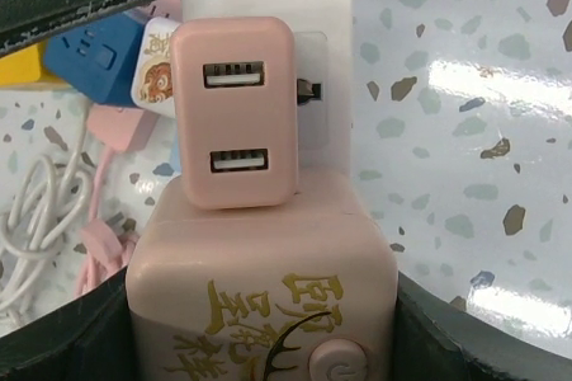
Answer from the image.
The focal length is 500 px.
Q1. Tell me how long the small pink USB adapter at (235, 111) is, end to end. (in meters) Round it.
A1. About 0.04m.

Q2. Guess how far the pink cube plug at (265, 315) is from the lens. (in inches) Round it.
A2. Its depth is about 4in.

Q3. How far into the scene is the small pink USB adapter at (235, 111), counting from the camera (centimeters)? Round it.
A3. About 10cm.

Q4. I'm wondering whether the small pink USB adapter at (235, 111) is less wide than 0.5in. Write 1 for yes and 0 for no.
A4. 0

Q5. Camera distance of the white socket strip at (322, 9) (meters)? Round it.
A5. I'd say 0.14m.

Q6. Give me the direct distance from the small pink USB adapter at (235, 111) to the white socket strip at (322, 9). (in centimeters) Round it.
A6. That's roughly 5cm.

